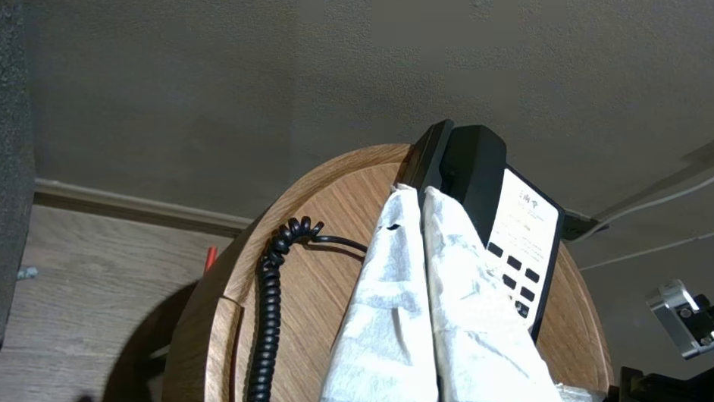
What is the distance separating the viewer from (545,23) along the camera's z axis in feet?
1.454

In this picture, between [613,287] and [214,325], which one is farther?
[613,287]

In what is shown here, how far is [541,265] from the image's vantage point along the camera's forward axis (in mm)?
415

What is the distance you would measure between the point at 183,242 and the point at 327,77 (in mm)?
541

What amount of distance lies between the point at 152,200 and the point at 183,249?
0.438 feet

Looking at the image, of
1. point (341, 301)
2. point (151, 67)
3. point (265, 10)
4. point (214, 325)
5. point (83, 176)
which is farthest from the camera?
point (83, 176)

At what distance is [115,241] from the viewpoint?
87.3cm

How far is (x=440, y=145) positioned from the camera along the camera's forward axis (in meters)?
0.399

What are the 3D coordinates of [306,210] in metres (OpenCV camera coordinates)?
(-0.037, 0.007, 0.383)

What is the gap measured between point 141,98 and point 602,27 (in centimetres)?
47.3

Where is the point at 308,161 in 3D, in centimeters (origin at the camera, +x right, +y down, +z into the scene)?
(-6.4, -5.4, 68.8)

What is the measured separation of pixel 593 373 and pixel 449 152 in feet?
0.942

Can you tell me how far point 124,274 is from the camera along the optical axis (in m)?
0.865

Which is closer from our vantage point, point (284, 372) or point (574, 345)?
point (284, 372)

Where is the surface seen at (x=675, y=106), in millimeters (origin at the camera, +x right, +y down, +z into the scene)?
(360, -106, 548)

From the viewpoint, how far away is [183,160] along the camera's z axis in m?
0.697

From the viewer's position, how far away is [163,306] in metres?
0.880

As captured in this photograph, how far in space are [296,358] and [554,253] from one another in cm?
24.0

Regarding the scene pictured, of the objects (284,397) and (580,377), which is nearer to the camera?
(284,397)

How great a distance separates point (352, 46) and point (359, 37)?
0.014 metres

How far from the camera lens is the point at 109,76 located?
522 mm

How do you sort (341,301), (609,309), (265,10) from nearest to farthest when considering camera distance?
(341,301) < (265,10) < (609,309)

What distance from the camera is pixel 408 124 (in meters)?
0.602
